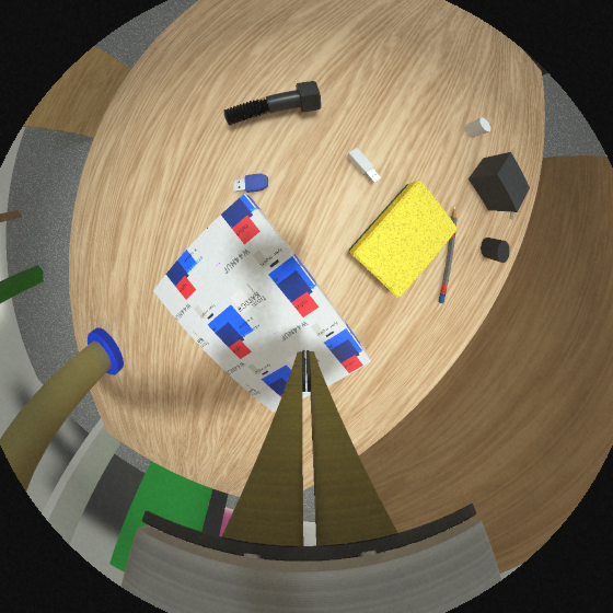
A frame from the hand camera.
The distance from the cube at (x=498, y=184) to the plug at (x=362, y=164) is 15.0 cm.
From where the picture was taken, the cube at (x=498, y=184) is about 12.3 cm away.
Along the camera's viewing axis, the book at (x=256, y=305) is 19.7 cm out.
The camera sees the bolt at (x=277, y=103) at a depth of 12.2 cm.
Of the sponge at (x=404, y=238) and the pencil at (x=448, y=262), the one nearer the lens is the sponge.
